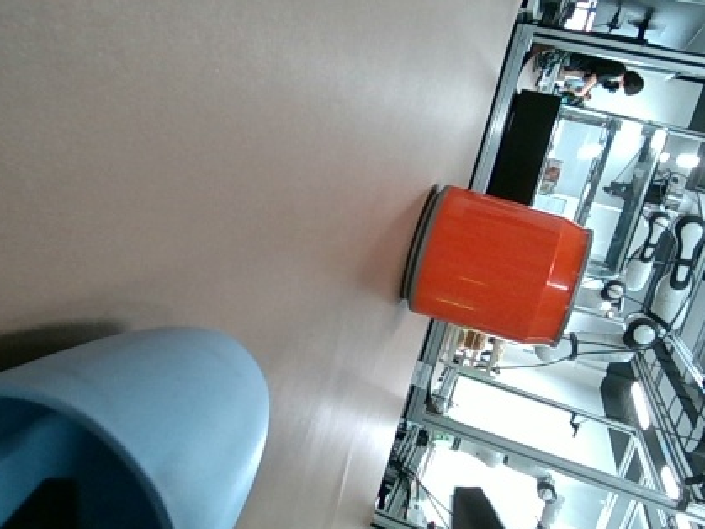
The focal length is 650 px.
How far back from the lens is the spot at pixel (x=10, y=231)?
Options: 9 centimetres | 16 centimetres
16 centimetres
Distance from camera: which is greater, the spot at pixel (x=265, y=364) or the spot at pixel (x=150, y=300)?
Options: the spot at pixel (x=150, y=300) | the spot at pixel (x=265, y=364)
the spot at pixel (x=265, y=364)
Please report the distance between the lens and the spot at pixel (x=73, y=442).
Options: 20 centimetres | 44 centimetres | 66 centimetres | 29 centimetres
20 centimetres
